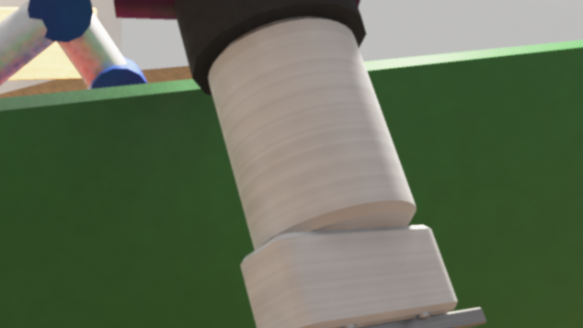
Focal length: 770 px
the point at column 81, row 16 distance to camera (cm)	98
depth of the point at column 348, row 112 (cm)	26
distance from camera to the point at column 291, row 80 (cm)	26
